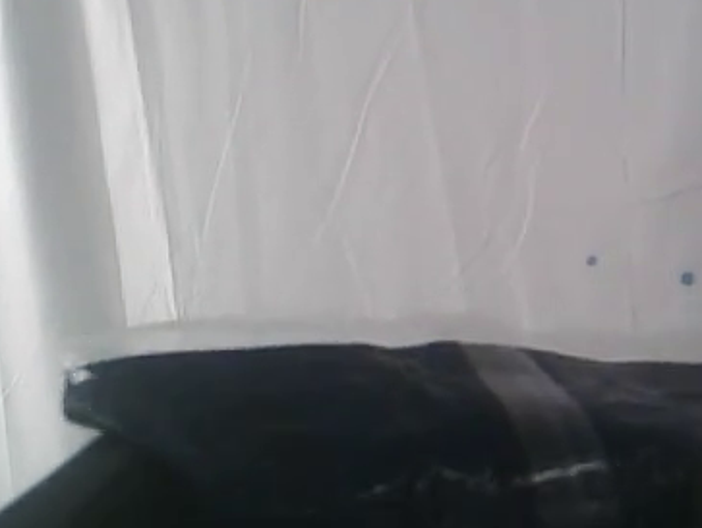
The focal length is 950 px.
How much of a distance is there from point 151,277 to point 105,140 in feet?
0.344

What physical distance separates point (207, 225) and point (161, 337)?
8.6 cm

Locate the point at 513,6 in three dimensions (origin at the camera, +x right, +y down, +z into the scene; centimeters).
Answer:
(8.8, -14.0, 51.2)

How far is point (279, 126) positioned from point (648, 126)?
0.233 meters

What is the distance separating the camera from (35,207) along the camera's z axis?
707 millimetres

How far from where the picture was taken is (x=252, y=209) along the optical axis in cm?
61.5

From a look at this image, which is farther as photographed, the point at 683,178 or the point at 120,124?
the point at 120,124

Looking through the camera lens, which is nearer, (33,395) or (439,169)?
(439,169)

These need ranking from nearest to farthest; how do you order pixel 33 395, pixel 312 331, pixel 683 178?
1. pixel 683 178
2. pixel 312 331
3. pixel 33 395

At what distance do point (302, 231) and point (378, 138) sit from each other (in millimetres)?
78

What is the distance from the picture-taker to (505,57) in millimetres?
517

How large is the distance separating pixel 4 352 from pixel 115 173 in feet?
0.555

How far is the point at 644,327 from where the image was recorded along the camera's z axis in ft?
1.619

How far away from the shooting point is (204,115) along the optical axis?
2.070 feet

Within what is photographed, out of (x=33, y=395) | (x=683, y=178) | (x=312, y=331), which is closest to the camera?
(x=683, y=178)

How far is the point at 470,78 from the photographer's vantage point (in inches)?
20.85

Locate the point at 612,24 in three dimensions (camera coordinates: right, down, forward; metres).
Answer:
(0.135, -0.124, 0.483)

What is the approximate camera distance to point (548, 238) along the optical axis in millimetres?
513

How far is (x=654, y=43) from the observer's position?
1.548 ft

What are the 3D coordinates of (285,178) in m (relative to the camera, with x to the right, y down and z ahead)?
(-0.041, -0.053, 0.601)

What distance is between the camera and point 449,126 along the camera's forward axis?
539 millimetres

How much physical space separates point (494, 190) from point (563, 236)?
4.8 cm

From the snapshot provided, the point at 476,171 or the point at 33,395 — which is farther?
the point at 33,395
